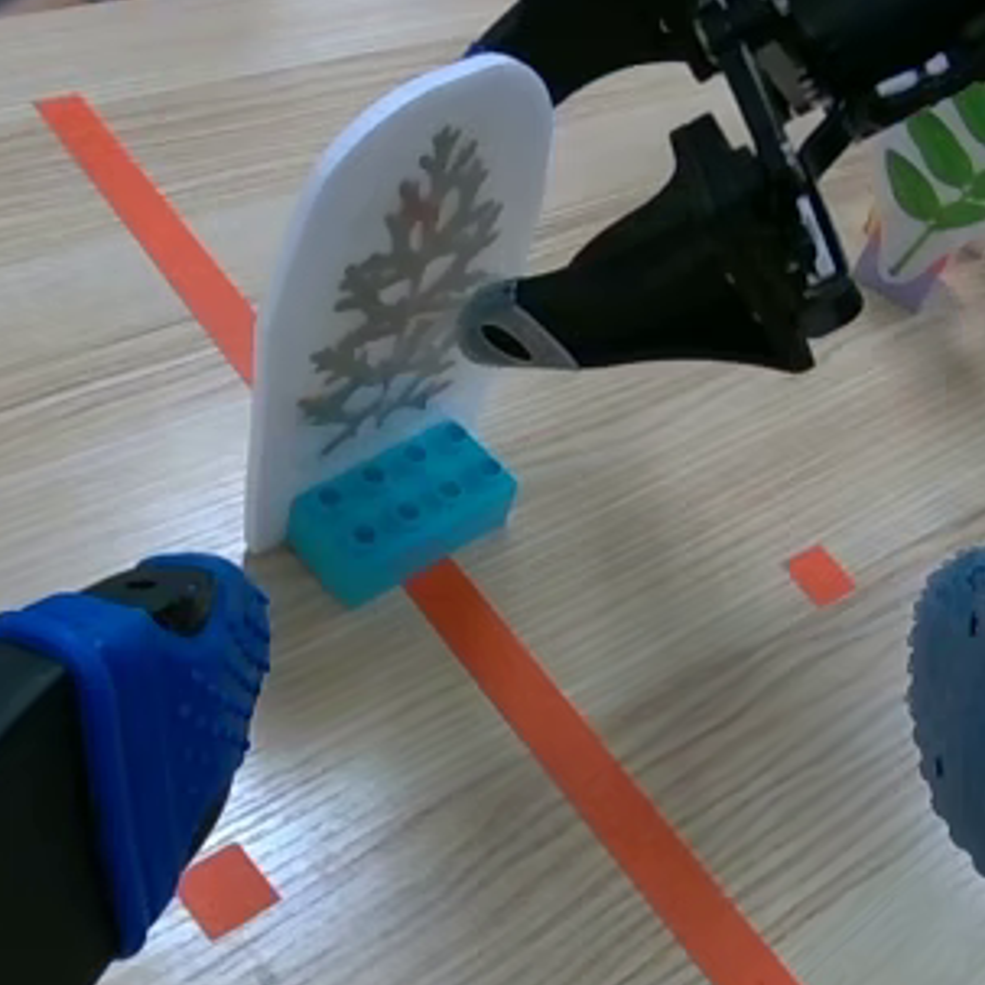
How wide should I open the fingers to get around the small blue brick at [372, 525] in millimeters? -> roughly 36 mm
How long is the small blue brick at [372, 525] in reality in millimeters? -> roughly 67 mm
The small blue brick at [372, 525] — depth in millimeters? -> roughly 373 mm
